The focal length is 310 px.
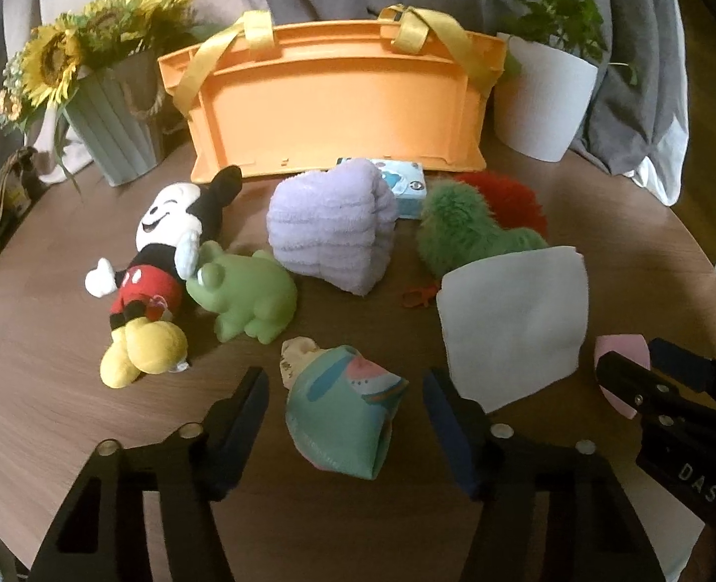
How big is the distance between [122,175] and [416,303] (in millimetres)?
390

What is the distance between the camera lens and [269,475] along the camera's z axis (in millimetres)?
117

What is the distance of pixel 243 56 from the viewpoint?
0.169 meters

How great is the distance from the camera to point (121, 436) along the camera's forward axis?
0.389 ft

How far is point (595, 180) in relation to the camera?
307mm

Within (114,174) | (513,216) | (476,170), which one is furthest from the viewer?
(114,174)

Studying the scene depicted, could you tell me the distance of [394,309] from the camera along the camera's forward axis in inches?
6.90

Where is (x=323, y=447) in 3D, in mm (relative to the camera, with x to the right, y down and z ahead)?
(-12, 54, 96)

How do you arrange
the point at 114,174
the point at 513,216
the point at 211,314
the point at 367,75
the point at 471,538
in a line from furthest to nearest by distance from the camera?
the point at 114,174 > the point at 367,75 > the point at 211,314 > the point at 513,216 > the point at 471,538

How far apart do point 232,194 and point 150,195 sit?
0.558ft

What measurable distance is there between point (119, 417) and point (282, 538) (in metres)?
0.114

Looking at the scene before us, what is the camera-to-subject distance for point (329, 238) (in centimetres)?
14.9

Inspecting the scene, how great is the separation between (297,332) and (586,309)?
15.4cm

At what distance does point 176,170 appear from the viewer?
304mm

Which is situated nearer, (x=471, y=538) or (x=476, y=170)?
(x=471, y=538)

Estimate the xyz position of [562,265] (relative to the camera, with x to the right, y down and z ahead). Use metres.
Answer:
(0.099, -0.012, 0.124)

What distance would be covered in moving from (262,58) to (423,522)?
0.988 ft

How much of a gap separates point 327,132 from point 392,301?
0.162m

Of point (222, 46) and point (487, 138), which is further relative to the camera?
point (487, 138)

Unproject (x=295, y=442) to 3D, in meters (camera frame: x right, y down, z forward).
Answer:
(-0.023, 0.057, 0.104)

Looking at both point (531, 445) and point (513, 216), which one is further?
point (513, 216)

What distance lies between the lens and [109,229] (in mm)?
238

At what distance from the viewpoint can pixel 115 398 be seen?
0.434ft
